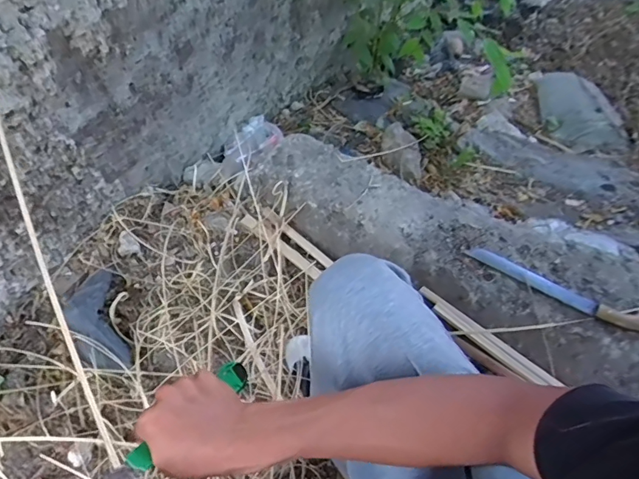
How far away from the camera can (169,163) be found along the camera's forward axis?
103.1cm

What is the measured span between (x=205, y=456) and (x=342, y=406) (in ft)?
0.41

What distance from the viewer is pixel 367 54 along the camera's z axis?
1558mm

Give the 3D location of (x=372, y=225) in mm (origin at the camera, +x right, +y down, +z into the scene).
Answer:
(106, -28, 933)

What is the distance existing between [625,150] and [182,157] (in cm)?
131.2

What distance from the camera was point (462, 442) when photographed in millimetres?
404

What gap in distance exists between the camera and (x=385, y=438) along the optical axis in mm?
405

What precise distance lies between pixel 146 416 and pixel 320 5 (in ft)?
4.10

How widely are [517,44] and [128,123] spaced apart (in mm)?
2010

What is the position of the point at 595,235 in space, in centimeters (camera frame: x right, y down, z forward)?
(63.7, -0.9, 109.2)

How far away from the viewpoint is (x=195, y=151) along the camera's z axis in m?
1.09

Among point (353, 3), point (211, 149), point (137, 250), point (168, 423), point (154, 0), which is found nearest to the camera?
point (168, 423)

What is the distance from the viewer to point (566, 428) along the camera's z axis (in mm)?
355

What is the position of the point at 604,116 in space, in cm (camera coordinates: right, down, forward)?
(93.2, -40.4, 155.0)

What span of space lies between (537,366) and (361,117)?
35.58 inches

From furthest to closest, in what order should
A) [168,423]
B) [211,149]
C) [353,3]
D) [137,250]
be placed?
[353,3]
[211,149]
[137,250]
[168,423]

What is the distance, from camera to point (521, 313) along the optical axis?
2.782 feet

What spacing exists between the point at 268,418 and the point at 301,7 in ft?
3.71

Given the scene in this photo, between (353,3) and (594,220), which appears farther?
(353,3)

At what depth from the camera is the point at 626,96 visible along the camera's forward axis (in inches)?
75.16

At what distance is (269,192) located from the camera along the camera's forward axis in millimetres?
983

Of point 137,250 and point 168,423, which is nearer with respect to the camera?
point 168,423
